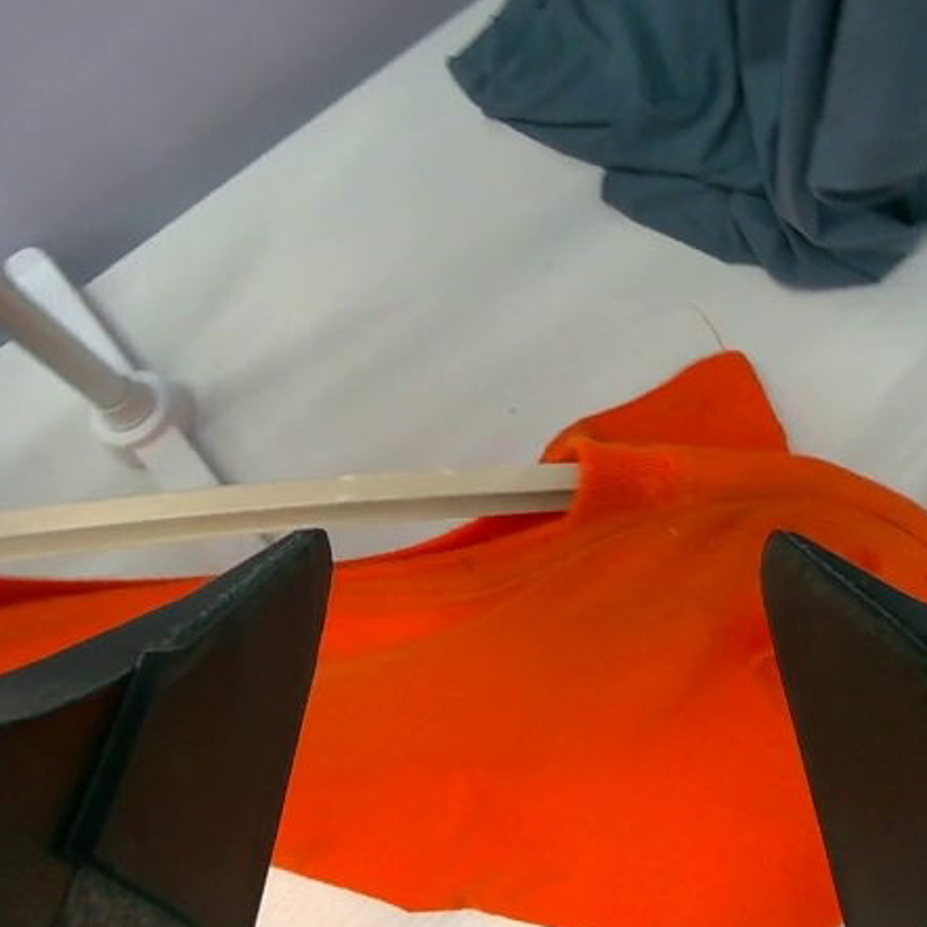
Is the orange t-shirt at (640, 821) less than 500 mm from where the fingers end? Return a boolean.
true
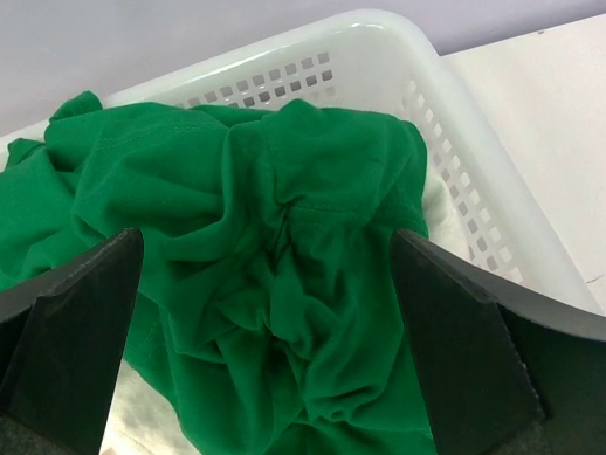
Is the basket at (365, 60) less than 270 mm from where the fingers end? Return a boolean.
true
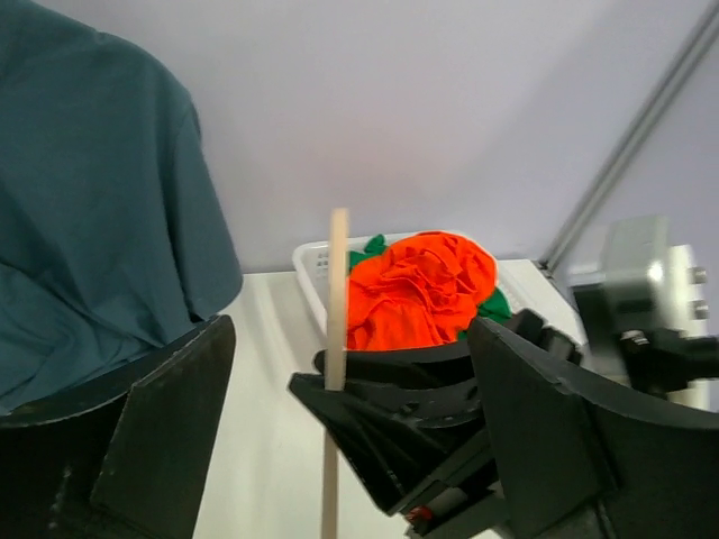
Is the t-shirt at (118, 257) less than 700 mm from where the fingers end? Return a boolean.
true
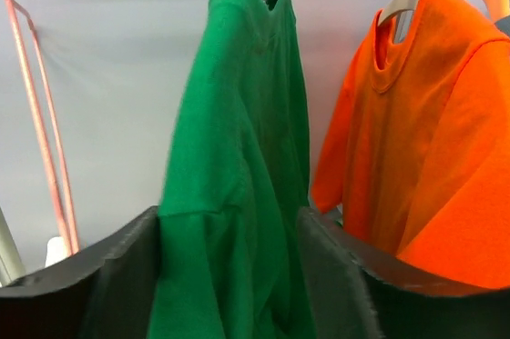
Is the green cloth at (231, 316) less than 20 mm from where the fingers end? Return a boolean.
false
